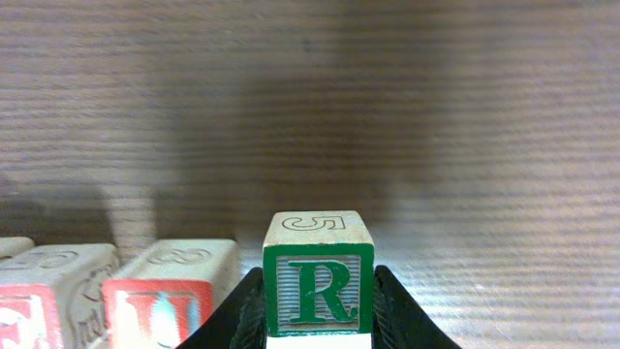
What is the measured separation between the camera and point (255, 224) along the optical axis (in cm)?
11.4

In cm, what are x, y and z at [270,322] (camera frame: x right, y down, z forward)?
(-1.1, 3.9, 8.3)

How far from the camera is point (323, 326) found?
0.083 meters

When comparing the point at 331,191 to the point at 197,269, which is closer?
the point at 197,269

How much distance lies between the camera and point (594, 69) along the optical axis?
104 mm

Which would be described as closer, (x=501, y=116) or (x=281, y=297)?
(x=281, y=297)

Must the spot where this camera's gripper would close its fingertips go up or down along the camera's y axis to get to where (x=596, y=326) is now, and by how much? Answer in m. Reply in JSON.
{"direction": "down", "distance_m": 0.024}

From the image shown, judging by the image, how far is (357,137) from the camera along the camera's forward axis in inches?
4.29

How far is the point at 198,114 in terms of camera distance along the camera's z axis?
108 mm

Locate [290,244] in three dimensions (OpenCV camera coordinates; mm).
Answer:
(-6, 18, 81)

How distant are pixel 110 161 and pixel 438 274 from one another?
12.6cm

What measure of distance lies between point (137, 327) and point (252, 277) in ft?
0.121

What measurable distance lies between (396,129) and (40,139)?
12.5 centimetres

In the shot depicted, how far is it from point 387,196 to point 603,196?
3.05 inches

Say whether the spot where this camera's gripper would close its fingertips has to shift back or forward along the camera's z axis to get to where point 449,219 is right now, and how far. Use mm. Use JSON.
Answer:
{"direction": "forward", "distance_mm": 18}

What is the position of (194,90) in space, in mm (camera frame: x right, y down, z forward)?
(-40, -29, 107)

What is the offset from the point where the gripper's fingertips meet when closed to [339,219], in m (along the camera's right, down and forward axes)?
(0.010, -0.020, 0.004)

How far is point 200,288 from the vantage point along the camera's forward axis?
0.286 feet

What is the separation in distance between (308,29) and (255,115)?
33 mm

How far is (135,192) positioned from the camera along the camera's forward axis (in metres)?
0.113

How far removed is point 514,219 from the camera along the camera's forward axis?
11.3 cm

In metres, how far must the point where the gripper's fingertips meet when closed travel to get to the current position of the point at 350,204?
0.033

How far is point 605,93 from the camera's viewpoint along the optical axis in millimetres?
106

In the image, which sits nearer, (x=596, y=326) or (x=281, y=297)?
(x=281, y=297)

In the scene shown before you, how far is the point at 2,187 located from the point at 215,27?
0.097 m
